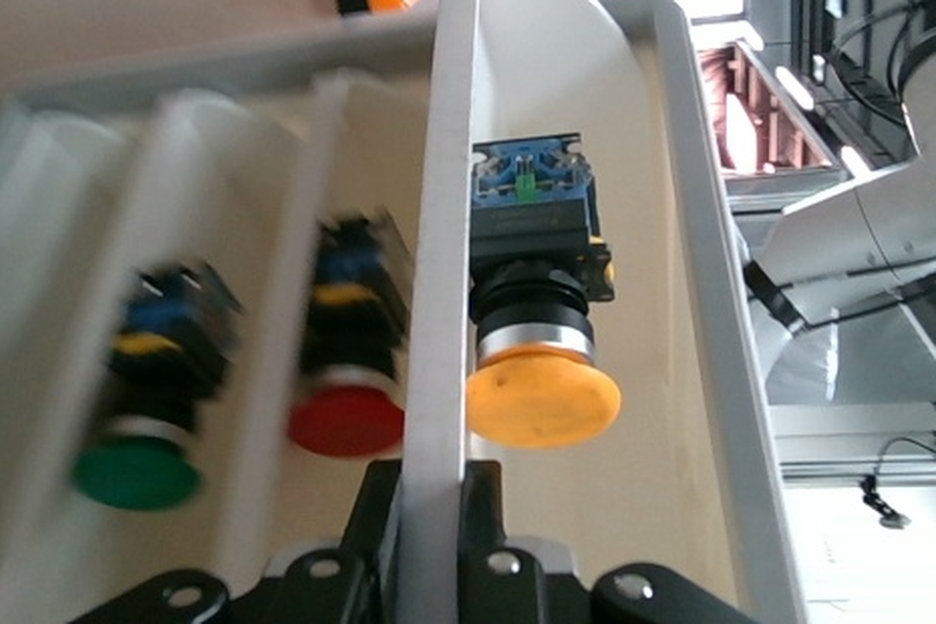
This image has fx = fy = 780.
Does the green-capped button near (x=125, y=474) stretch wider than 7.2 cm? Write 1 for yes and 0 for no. 0
